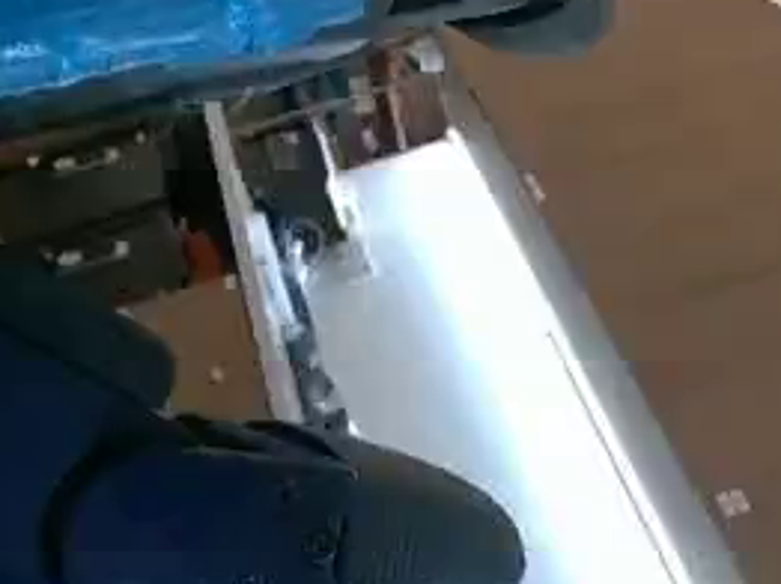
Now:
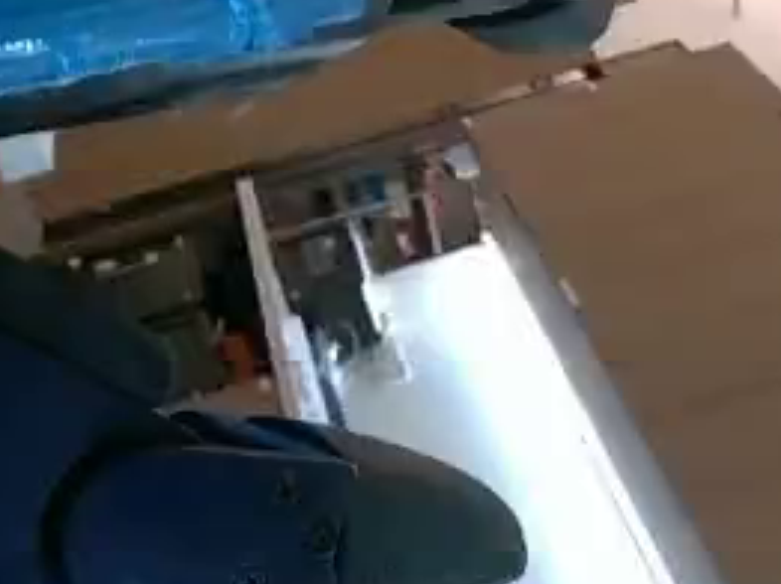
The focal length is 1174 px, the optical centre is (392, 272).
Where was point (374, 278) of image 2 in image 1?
[338, 174]
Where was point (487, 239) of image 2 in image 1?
[452, 135]
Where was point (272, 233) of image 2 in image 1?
[235, 132]
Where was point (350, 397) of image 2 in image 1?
[315, 293]
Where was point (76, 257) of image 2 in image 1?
[35, 155]
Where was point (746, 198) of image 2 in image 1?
[714, 91]
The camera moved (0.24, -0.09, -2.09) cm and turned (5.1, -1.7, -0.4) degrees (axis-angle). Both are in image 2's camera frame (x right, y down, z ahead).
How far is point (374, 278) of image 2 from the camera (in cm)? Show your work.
Match in image 1: (338, 174)
Lens distortion: small
Corrected for the turn = (338, 174) rotated by (-5.1, 1.7, 0.4) degrees = (373, 279)
Shift in x = 373 - 374 = -1 px, too small to triangulate
Depth ≈ 365.9 cm
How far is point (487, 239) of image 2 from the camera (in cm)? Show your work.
Match in image 1: (452, 135)
Lens distortion: small
Corrected for the turn = (452, 135) rotated by (-5.1, 1.7, 0.4) degrees = (487, 240)
Shift in y = 240 - 239 = 1 px, too small to triangulate
Depth ≈ 368.2 cm
